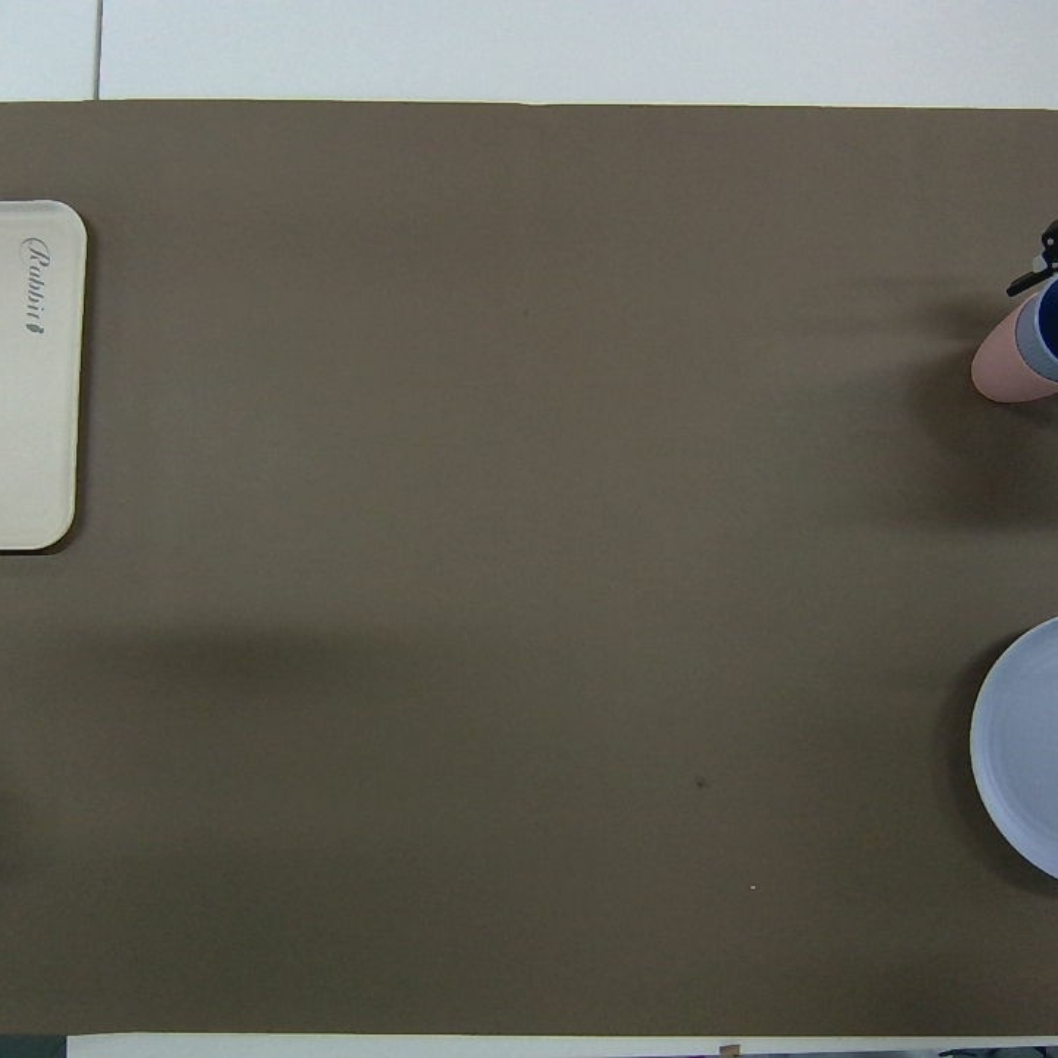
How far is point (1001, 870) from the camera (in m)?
0.825
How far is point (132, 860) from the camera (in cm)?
82.5
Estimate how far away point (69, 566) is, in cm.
84.9
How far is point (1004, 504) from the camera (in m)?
0.859
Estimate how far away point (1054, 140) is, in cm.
89.5
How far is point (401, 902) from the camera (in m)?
0.819
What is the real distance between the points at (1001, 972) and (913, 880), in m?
0.099
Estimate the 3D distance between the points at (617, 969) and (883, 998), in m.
0.217
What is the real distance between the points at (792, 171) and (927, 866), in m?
0.605
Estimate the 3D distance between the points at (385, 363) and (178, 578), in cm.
25.5
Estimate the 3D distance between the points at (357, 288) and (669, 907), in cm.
58.7
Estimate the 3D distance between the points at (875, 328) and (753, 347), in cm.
10.8
